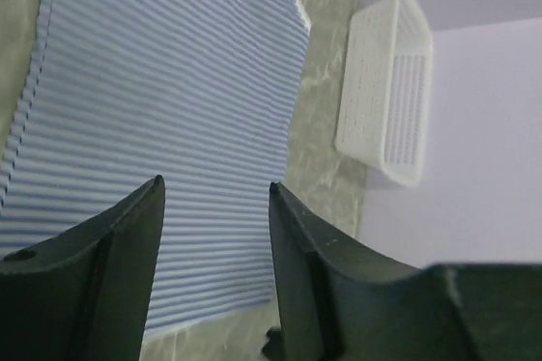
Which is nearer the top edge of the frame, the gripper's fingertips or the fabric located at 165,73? the fabric located at 165,73
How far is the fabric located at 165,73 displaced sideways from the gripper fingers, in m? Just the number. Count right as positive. -0.066
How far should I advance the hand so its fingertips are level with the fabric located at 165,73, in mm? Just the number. 228
